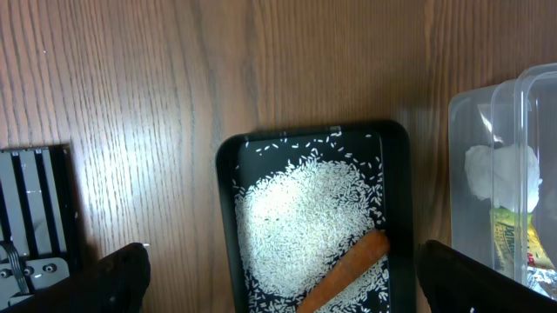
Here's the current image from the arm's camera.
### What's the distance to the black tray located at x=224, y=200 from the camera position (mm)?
The camera is 295 millimeters from the black tray located at x=224, y=200.

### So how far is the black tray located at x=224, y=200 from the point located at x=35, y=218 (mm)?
approx 176 millimeters

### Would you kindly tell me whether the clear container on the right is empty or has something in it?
The clear container has some items in it.

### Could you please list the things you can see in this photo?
I can see a black tray of white grains with an orange carrot-like object, a clear plastic container with items inside, a ridged black object with a grey part, and dark gripper fingers, all over a wooden surface.

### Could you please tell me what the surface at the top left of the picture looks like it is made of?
Brown wood

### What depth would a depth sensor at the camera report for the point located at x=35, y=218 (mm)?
The camera is 263 millimeters from the point located at x=35, y=218.

